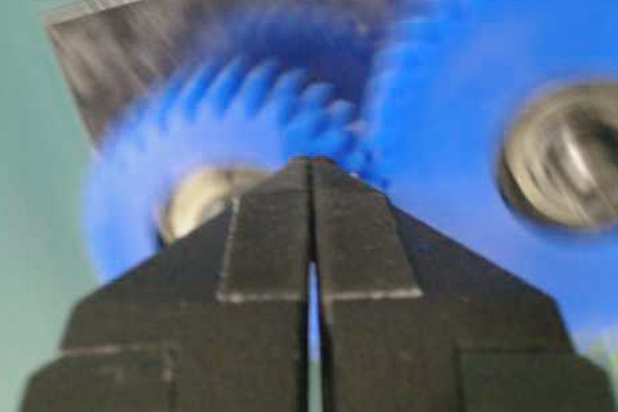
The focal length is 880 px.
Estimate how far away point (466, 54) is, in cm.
15.2
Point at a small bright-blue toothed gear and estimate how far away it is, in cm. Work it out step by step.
Pixel: (233, 115)
Edges: (85, 201), (332, 92)
Span in the image = √((332 − 85)² + (201 − 92)²) = 270 px
True span ≈ 5.4 cm
Distance from the camera = focal length × true span / span in the image = 880 × 5.4 / 270 = 17.6 cm
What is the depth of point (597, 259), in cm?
16.6
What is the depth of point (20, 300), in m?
0.262
